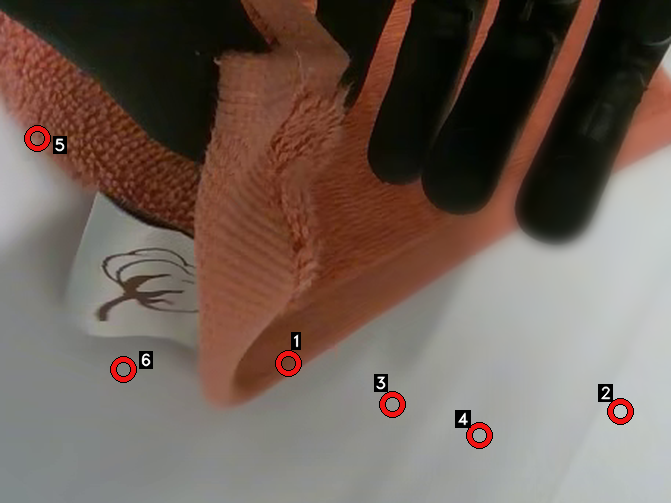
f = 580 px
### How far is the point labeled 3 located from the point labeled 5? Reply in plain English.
Straight line: 12.2 cm.

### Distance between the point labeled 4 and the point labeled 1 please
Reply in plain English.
Estimated: 6.8 cm.

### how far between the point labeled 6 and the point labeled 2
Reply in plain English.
Somewhere around 17.6 cm.

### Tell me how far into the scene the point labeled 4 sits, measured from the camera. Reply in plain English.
Maybe 18.3 cm.

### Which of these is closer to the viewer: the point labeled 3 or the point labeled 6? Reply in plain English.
The point labeled 6, it seems.

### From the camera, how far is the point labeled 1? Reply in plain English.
Close to 16.3 cm.

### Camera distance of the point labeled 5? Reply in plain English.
15.4 cm, roughly.

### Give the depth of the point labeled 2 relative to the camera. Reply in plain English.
Close to 21.4 cm.

